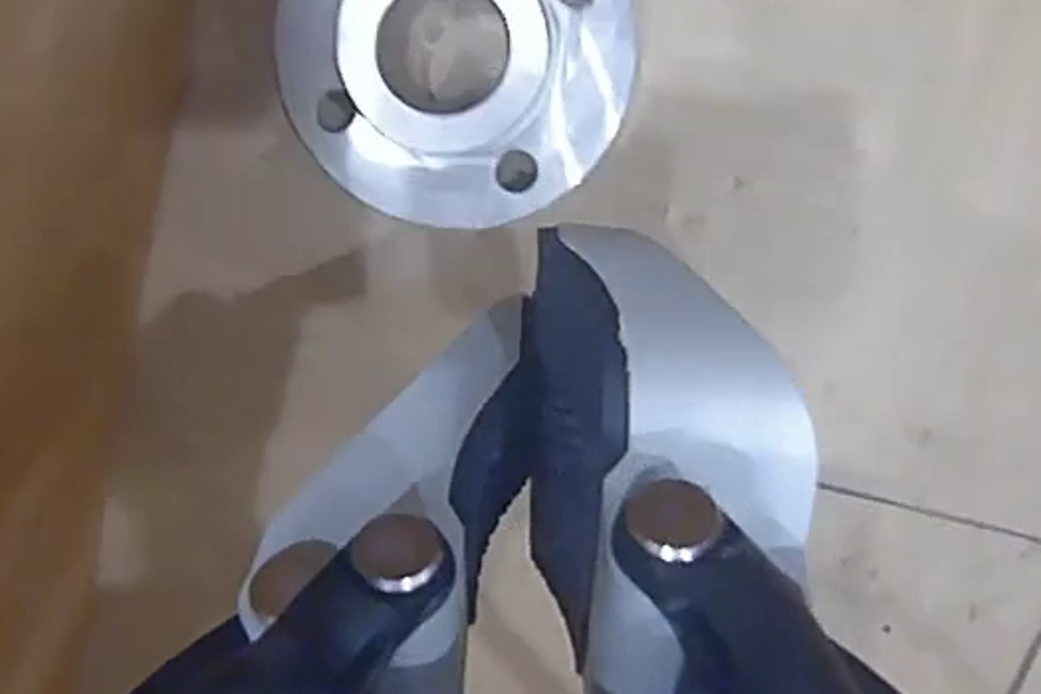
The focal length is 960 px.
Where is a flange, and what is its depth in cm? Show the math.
Location: (461, 36)
Edge pixels: (276, 38), (635, 38)
Size in the image = 635 - 276 = 359 px
True size ≈ 5.7 cm
Depth = focal length * true size / size in the image = 960 * 5.7 / 359 = 15.2 cm
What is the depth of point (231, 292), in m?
0.165
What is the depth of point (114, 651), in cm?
18.4
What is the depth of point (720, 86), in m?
0.153
